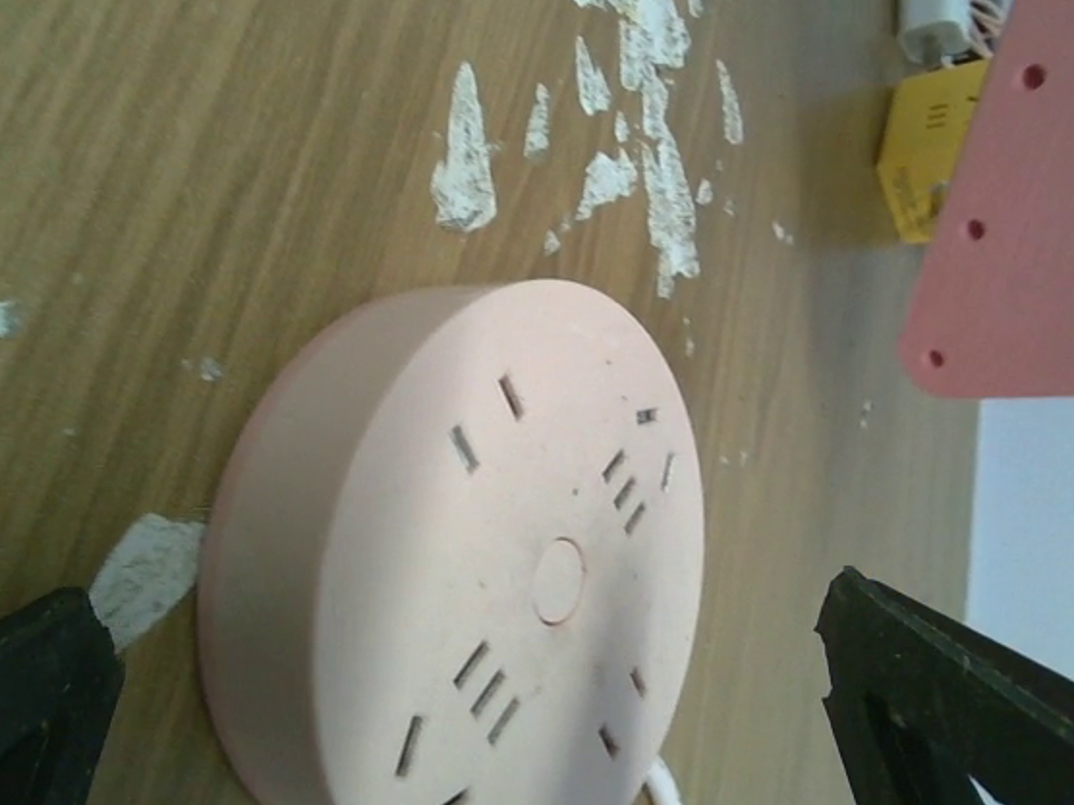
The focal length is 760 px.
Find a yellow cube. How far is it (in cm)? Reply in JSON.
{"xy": [933, 103], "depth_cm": 35.2}
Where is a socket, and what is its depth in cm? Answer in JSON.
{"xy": [449, 587], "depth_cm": 10.5}
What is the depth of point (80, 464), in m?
0.098
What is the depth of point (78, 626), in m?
0.086
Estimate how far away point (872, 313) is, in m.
0.349
